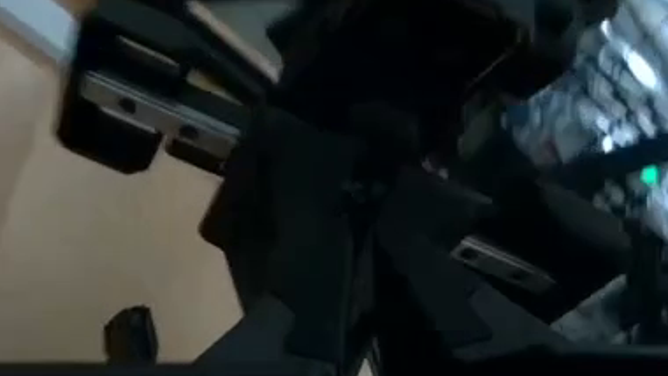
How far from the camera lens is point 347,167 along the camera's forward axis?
156 mm

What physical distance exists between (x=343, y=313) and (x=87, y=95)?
0.13 metres

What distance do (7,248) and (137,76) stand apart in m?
0.10

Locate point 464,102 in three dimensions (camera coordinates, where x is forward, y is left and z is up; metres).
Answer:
(0.170, -0.038, 0.025)

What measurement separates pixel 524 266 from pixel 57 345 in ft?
0.55

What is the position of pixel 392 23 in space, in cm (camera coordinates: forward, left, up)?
(15.5, -1.6, 4.5)

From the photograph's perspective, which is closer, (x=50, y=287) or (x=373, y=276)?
(x=373, y=276)

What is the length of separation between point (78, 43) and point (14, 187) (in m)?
0.11

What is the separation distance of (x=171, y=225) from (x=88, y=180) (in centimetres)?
5.2

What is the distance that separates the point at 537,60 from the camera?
16.3 cm

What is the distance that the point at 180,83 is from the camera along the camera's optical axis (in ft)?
0.56

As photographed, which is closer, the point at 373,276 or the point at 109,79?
the point at 373,276

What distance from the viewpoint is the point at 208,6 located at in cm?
46.8

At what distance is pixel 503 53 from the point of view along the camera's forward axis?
0.522 feet

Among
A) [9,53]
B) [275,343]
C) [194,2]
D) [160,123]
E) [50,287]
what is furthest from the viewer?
[194,2]

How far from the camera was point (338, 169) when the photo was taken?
15.4 centimetres

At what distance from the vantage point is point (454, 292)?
0.07m

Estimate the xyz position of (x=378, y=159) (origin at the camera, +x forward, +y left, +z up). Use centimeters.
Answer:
(16.3, -1.2, 0.8)

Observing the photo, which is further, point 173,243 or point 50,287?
point 173,243

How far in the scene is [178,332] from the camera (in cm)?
26.0

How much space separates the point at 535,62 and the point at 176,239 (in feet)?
0.69

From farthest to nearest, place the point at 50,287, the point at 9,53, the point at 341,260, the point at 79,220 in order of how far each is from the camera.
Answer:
1. the point at 9,53
2. the point at 79,220
3. the point at 50,287
4. the point at 341,260

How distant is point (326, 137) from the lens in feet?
0.53
